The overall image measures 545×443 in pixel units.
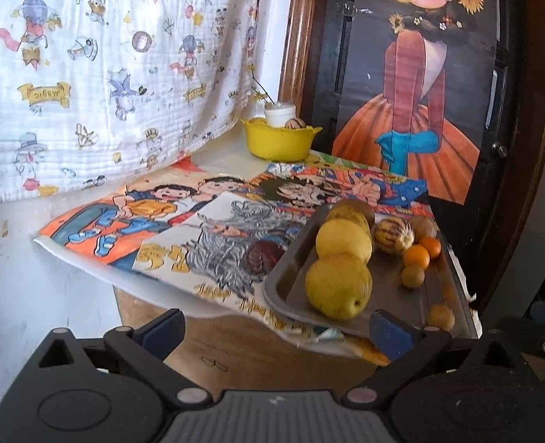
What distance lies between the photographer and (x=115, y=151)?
1.131 ft

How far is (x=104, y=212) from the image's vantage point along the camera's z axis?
0.346 meters

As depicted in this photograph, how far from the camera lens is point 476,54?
2.525ft

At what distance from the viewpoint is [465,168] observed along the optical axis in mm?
957

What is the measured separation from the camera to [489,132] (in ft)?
2.858

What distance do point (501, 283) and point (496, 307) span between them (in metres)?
0.087

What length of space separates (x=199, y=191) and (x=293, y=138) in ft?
1.025

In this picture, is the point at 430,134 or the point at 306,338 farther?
the point at 430,134

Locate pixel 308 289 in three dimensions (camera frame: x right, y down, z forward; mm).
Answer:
(28, 54, 226)

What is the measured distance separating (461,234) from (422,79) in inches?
25.97

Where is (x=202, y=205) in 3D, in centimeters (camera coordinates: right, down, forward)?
(-10.5, -2.4, 42.7)

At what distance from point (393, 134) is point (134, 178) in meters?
0.920

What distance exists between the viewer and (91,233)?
11.42 inches

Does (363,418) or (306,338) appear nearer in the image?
(363,418)

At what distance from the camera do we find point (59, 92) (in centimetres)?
23.6

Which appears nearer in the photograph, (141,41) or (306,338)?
(306,338)

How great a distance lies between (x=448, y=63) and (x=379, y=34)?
0.283 m

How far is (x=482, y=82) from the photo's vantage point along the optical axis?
0.808 metres

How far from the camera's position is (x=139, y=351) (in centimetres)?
7.4

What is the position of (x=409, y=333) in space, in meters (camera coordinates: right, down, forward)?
(0.050, 0.040, 0.092)

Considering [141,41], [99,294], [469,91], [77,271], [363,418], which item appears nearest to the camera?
[363,418]

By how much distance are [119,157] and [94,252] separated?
0.155 meters

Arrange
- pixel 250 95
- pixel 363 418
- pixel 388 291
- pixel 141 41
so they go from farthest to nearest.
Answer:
pixel 250 95, pixel 141 41, pixel 388 291, pixel 363 418
